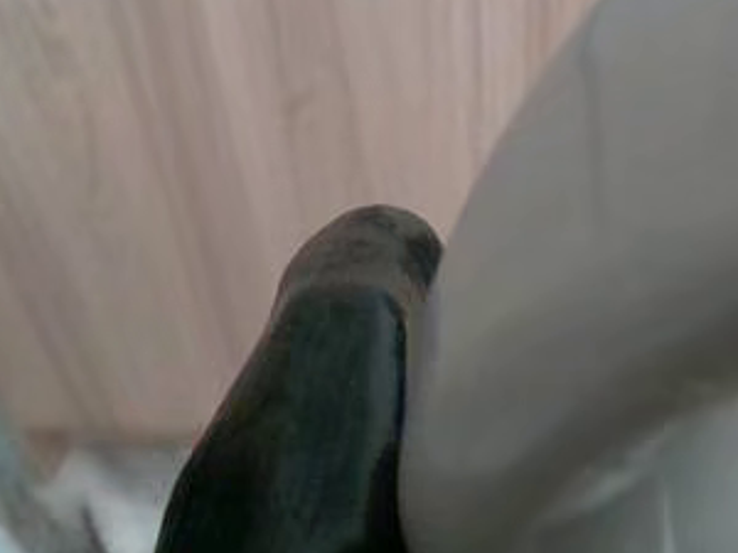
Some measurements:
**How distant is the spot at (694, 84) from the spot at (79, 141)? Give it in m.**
About 0.601 m apart.

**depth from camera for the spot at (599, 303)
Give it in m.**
About 0.066 m from the camera.

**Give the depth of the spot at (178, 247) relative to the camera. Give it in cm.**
The spot at (178, 247) sits about 68.4 cm away.

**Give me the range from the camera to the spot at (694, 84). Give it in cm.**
That's 6.1 cm.

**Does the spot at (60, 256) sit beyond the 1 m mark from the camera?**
No.

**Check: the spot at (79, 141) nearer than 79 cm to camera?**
Yes.

